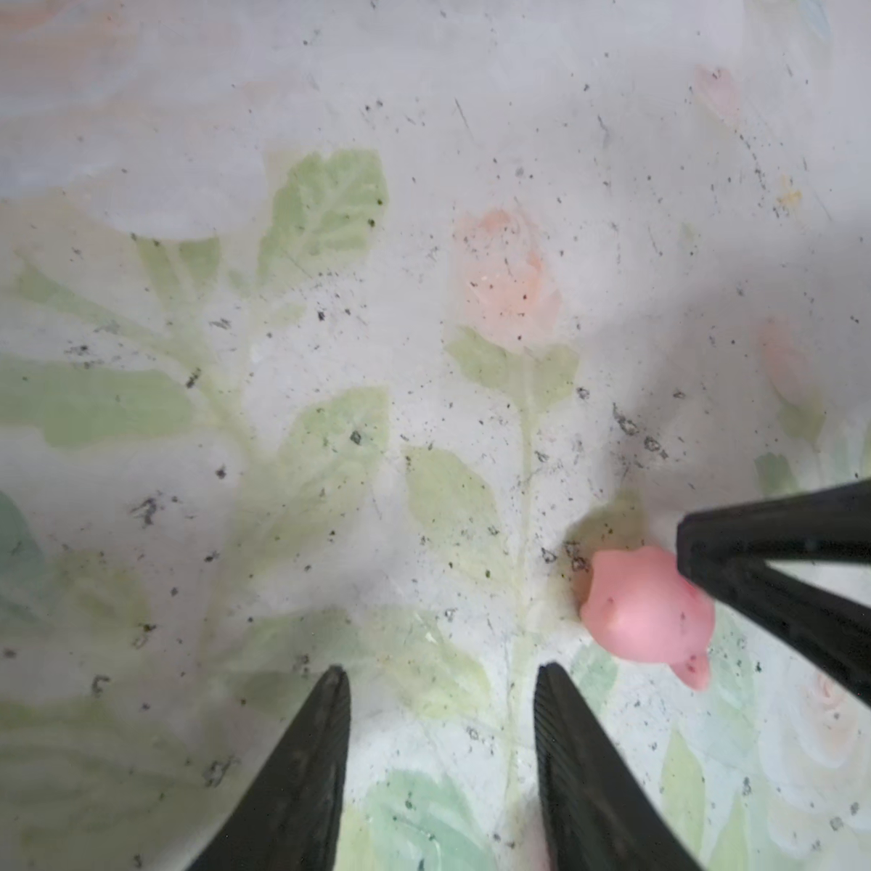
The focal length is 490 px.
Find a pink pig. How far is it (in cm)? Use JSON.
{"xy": [649, 615], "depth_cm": 14.6}
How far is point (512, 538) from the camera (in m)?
0.16
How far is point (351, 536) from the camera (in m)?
0.13
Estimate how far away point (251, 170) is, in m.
0.14
